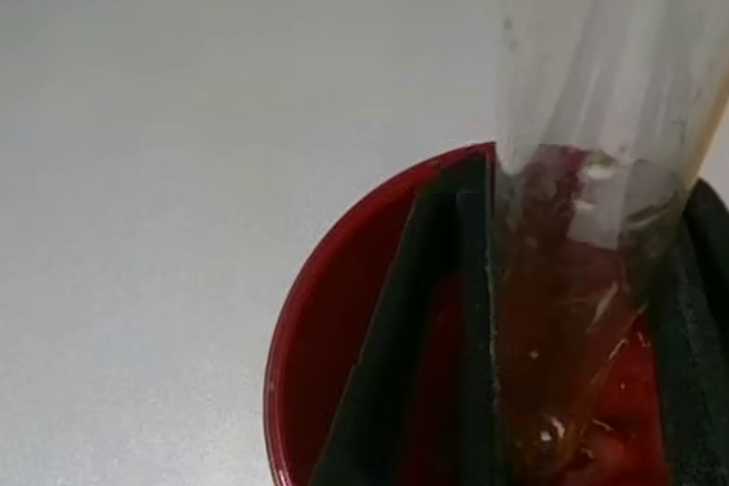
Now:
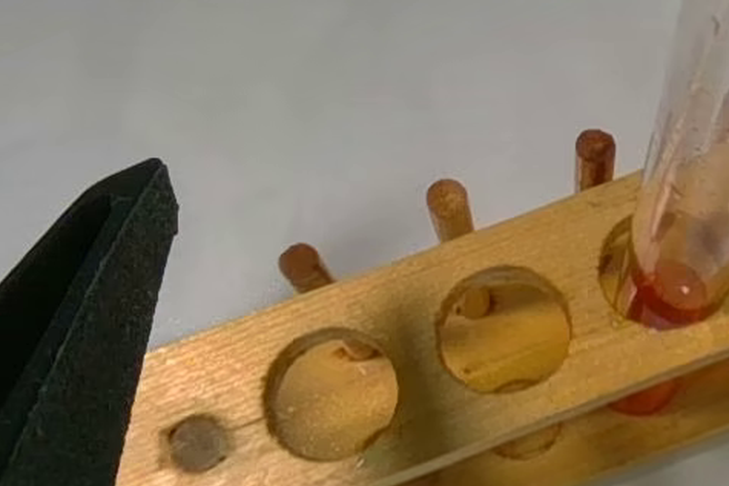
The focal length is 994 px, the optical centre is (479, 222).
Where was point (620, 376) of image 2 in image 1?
out of view
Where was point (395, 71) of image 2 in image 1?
out of view
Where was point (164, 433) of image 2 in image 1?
out of view
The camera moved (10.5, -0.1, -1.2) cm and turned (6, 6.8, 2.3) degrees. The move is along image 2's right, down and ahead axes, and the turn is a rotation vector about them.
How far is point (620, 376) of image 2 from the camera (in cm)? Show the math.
Same point in image 1: out of view, so can't triangulate
Estimated depth: about 16.1 cm
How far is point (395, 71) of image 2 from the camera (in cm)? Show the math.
Same point in image 1: out of view, so can't triangulate
Estimated depth: about 29.6 cm
